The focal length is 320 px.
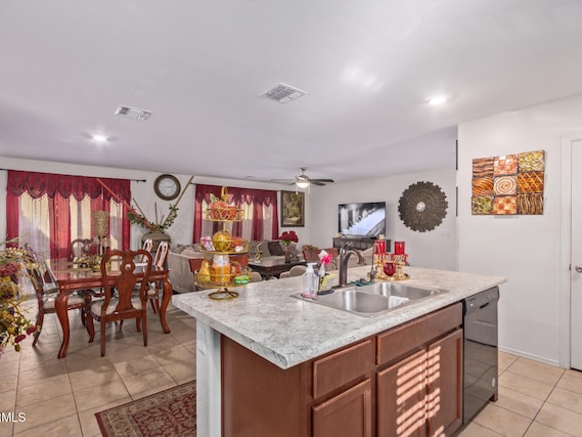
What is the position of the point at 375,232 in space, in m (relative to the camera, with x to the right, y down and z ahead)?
(1.98, 0.33, 7.53)

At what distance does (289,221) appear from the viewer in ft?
28.8

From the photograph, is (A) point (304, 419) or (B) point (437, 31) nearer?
(A) point (304, 419)

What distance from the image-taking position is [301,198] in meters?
9.16

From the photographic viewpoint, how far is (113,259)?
463cm

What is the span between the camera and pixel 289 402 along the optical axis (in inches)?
46.8

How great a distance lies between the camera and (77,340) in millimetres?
3376

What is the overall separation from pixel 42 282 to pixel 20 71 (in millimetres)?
2143

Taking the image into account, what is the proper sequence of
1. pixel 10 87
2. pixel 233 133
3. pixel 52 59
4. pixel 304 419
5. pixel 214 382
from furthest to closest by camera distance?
pixel 233 133 → pixel 10 87 → pixel 52 59 → pixel 214 382 → pixel 304 419

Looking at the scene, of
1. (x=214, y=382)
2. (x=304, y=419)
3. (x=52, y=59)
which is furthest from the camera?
(x=52, y=59)

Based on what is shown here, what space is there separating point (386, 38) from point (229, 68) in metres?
1.02

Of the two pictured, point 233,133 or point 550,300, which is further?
point 233,133

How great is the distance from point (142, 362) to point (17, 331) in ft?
7.20

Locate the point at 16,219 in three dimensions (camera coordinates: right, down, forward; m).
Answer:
(-4.48, 0.02, 5.05)

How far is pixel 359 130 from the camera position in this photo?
3.70 m

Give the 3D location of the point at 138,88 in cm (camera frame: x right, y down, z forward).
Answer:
(-121, -103, 248)

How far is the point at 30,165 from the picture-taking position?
520 centimetres

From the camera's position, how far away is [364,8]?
1570mm

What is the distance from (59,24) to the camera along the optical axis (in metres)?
1.65

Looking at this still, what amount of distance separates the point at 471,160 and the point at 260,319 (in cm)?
299

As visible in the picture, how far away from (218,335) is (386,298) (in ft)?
3.43

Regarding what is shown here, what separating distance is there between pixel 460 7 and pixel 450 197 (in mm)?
5442

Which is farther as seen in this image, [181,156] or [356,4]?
[181,156]
